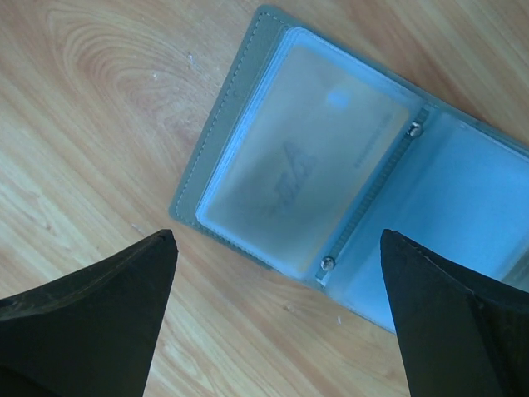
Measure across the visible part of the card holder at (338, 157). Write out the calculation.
Physical span ≈ 16.4 cm
Edges: (214, 106), (528, 280)
Span in pixels = √((528 − 214)² + (280 − 106)²) = 359 px
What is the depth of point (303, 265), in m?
0.165
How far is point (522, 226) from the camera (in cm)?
14.7
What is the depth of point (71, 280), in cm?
9.3
